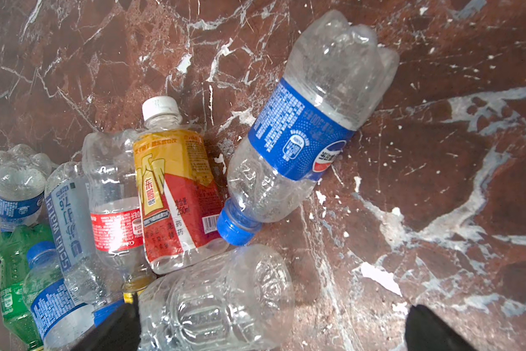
To line up the gripper with the red-label bottle seen at (113, 215), which way, left or right, should the gripper be moved in the camera's view?
Answer:
left
Would tapping the orange bottle seen at (176, 188) from the left move it closer to the middle of the image?
Answer:
yes
Relative to the orange bottle seen at (176, 188), is a rightward gripper move in the camera view a move toward or away from it?
Answer:
away from
